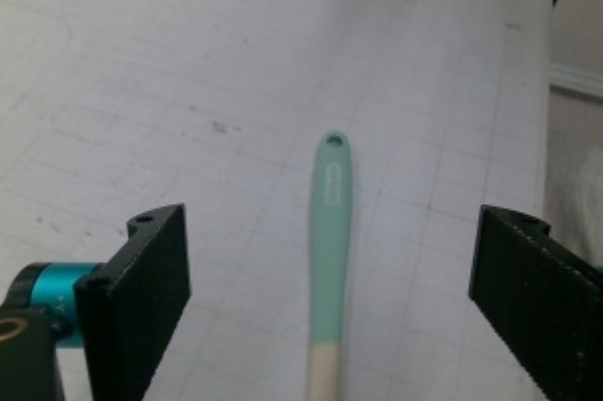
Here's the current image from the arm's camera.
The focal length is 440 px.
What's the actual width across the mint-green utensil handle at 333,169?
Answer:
~1.7 cm.
